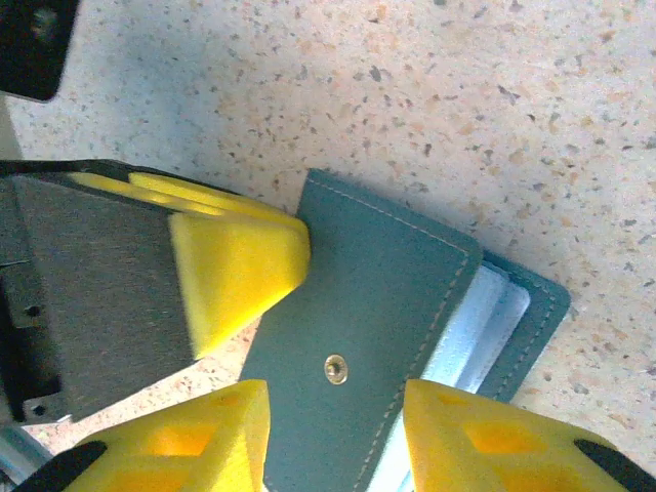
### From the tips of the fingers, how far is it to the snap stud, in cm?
The snap stud is located 2.8 centimeters from the end effector's fingertips.

